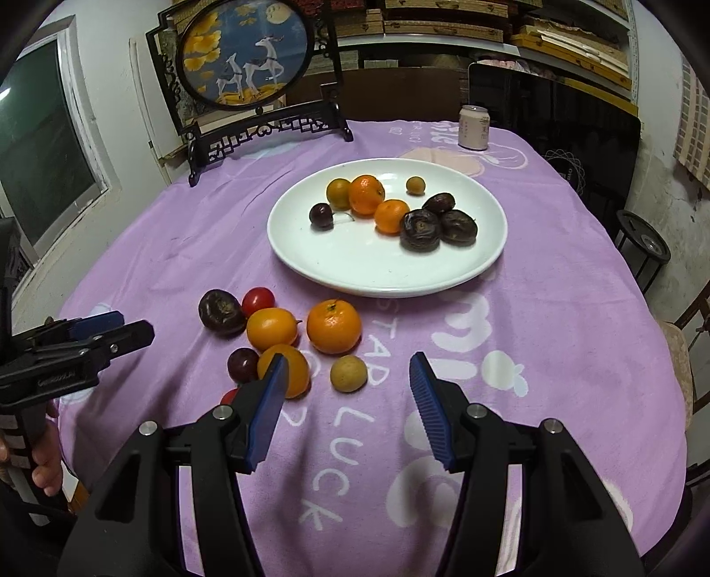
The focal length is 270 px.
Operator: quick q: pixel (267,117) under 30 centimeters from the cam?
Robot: Nope
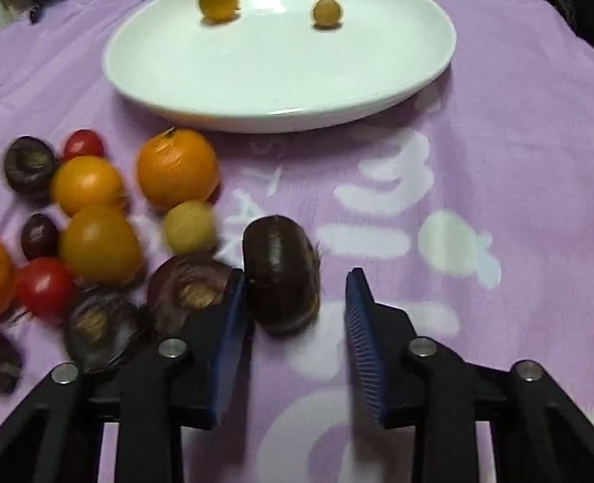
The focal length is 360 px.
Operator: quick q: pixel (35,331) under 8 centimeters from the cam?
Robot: Nope
